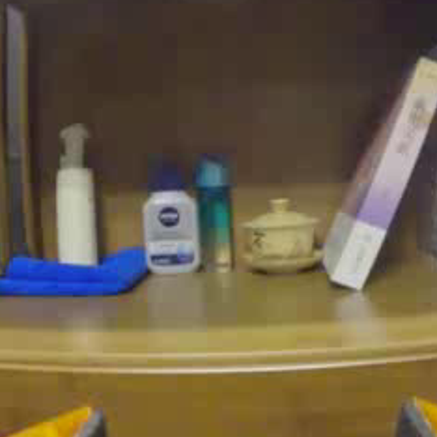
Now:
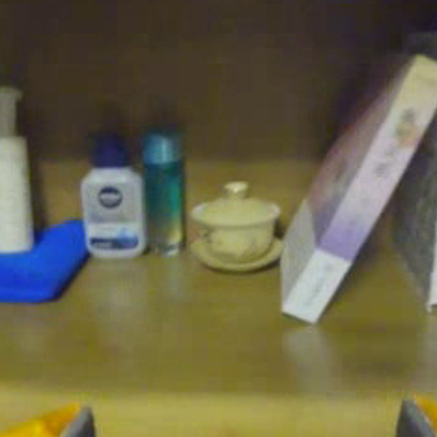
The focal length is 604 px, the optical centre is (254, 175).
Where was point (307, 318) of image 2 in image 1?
[353, 284]
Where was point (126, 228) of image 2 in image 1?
[182, 245]
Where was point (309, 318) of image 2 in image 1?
[355, 284]
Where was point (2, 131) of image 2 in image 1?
[72, 163]
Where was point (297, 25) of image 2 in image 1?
[321, 68]
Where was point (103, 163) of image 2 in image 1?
[162, 187]
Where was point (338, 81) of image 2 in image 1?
[359, 113]
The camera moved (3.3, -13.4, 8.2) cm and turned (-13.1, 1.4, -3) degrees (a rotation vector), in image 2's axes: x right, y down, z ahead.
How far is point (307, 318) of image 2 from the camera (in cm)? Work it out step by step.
Match in image 1: (353, 284)
Lens distortion: too large to triangulate
Depth ~ 45.9 cm
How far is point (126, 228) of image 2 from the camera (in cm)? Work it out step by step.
Match in image 1: (182, 245)
Lens distortion: too large to triangulate
Depth ~ 60.2 cm
